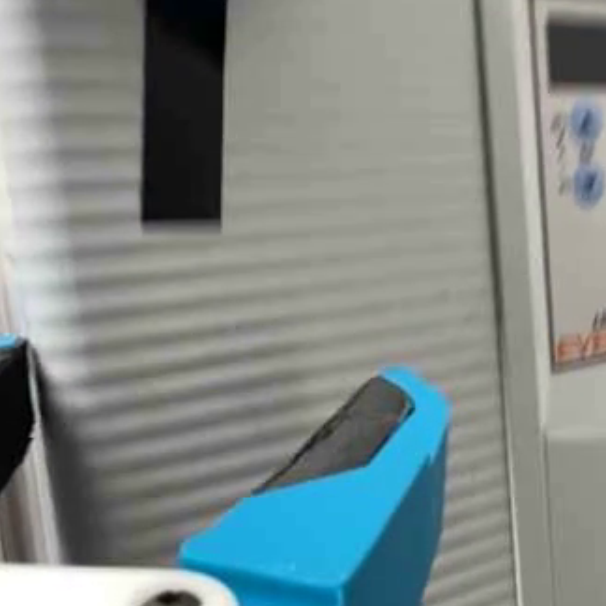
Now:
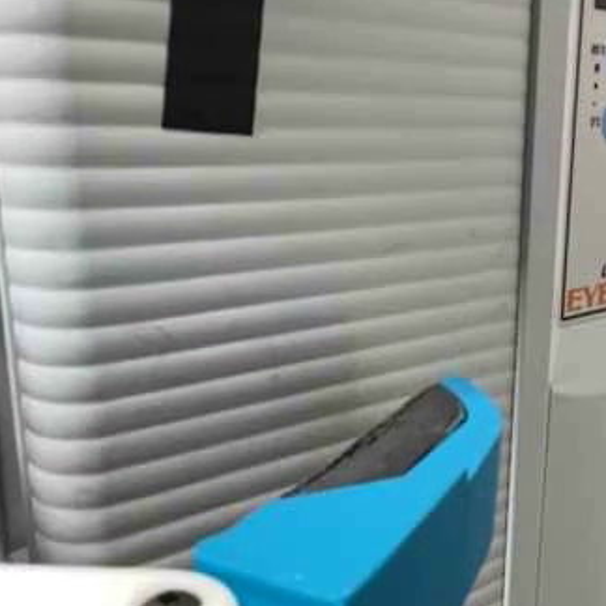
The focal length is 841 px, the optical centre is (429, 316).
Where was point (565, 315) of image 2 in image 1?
[556, 363]
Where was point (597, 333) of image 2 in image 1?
[595, 380]
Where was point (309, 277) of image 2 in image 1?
[284, 339]
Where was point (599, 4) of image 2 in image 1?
[554, 84]
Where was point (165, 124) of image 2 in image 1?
[144, 220]
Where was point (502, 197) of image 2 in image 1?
[471, 260]
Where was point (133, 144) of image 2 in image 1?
[118, 238]
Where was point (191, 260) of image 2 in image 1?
[175, 329]
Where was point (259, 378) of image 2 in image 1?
[243, 428]
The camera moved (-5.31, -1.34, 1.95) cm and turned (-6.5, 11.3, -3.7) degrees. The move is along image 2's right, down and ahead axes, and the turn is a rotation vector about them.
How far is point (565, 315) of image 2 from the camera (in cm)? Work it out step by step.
In image 1: (556, 363)
Lens distortion: small
With the camera's turn undone = (556, 363) rotated by (6.5, -11.3, 3.7) degrees = (389, 270)
Parallax in x = 389 − 565 = -176 px
Pixels from centre = 389 − 429 = -40 px
Depth = (focal length × move right − pixels from centre × move ahead) / parallax = (841 × (-5.31) − (-40) × 1.95) / (-176) = (-4465.71 − (-78)) / (-176) = -4387.71 / (-176) = 24.9 cm
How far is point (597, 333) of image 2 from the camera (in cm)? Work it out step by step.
In image 1: (595, 380)
Lens distortion: small
With the camera's turn undone = (595, 380) rotated by (6.5, -11.3, 3.7) degrees = (425, 289)
Parallax in x = 425 − 597 = -172 px
Pixels from centre = 425 − 429 = -4 px
Depth = (focal length × move right − pixels from centre × move ahead) / parallax = (841 × (-5.31) − (-4) × 1.95) / (-172) = (-4465.71 − (-7.8)) / (-172) = -4457.91 / (-172) = 25.9 cm
